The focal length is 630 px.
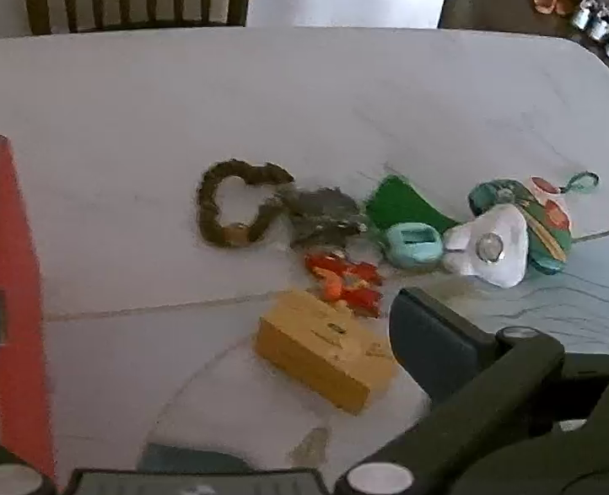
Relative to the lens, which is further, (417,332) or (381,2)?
(381,2)

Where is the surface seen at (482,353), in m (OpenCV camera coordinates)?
(0.030, 0.018, 0.102)

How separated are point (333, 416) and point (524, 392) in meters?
0.260

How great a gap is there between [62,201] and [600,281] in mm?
379

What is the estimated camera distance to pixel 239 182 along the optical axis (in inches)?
16.85

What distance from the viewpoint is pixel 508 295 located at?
0.402m

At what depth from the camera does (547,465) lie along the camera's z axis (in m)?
0.063

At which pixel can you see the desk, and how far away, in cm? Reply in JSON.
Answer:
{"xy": [119, 105], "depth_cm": 46.7}

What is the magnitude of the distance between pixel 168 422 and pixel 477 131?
13.56 inches

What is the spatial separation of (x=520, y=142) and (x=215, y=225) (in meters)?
0.278

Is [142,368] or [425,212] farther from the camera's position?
[425,212]

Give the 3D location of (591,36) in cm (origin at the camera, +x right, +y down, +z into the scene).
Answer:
(118.4, -78.2, 225.5)

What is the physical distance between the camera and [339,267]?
0.385 meters

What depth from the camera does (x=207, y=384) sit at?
0.332 metres

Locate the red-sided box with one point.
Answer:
(13,257)

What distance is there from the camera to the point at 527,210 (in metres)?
0.402

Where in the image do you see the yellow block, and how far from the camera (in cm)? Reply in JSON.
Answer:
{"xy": [326, 350], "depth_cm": 32.2}

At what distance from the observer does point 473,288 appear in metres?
0.397

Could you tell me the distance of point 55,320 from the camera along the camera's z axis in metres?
0.339

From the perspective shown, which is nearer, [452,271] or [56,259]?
[56,259]
